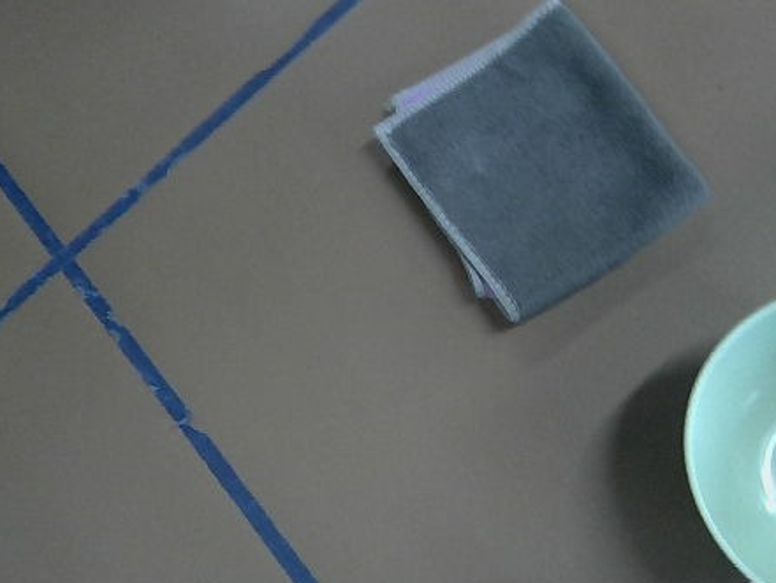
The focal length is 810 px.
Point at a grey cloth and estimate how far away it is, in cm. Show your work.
Position in the image: (537, 155)
Endpoints: (438, 223), (639, 96)
Size in the image = √((639 − 438)² + (223 − 96)²) = 238 px
Physical size ≈ 11.8 cm
Depth = focal length × physical size ÷ size in the image = 810 × 11.8 ÷ 238 = 40.2 cm
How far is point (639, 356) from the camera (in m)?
0.392
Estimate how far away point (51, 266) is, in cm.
46.7
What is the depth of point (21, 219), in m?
0.480
